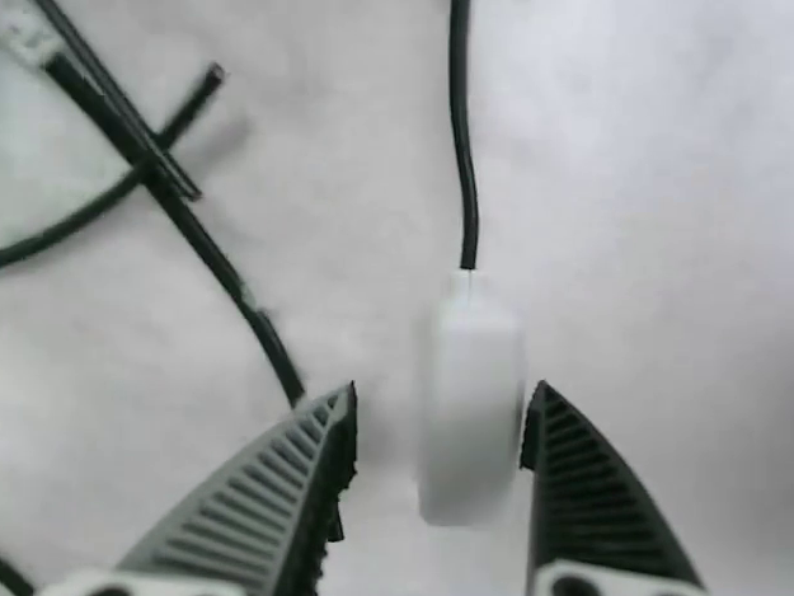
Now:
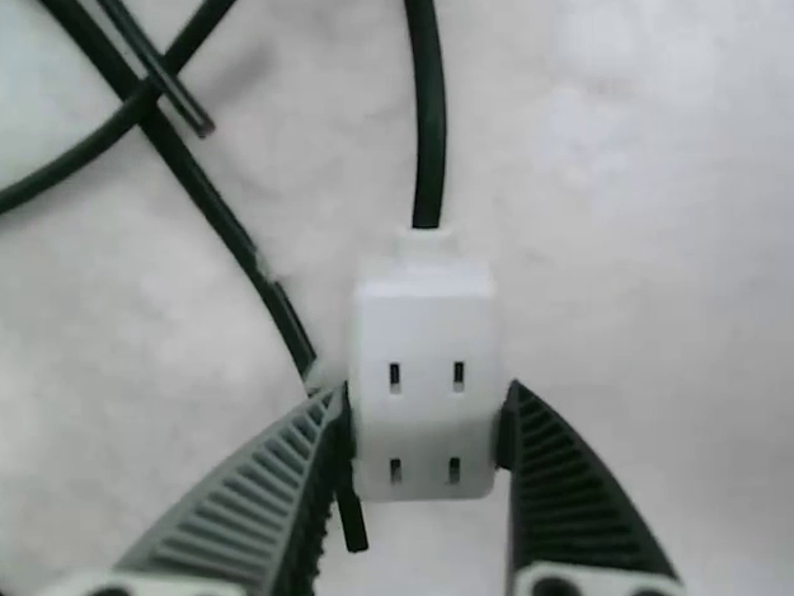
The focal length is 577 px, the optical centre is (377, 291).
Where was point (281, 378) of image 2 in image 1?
[264, 391]
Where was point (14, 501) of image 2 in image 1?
[38, 496]
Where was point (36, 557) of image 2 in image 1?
[55, 546]
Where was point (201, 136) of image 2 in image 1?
[191, 200]
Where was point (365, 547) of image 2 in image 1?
[339, 540]
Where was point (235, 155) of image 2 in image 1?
[222, 210]
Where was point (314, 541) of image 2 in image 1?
on the gripper
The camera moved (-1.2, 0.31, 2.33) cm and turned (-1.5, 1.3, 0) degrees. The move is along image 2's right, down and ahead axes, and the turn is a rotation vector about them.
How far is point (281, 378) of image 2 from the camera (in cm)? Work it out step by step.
In image 1: (264, 391)
Lens distortion: small
With the camera's turn undone = (264, 391) rotated by (1.5, -1.3, 0) degrees = (251, 376)
Disparity in x = 251 − 281 = -30 px
Pixels from centre = 251 − 377 = -126 px
Depth = (focal length × move right − pixels from centre × move ahead) ÷ disparity = (577 × (-1.2) − (-126) × 2.33) ÷ (-30) = (-692.4 − (-293.58)) ÷ (-30) = -398.82 ÷ (-30) = 13.3 cm
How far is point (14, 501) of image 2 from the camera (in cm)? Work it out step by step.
In image 1: (38, 496)
Lens distortion: small
With the camera's turn undone = (38, 496) rotated by (1.5, -1.3, 0) degrees = (23, 482)
Disparity in y = 482 − 501 = -19 px
Pixels from centre = 482 − 291 = 191 px
Depth = (focal length × move down − pixels from centre × move ahead) ÷ disparity = (577 × 0.31 − 191 × 2.33) ÷ (-19) = (178.87 − 445.03) ÷ (-19) = -266.16 ÷ (-19) = 14.0 cm
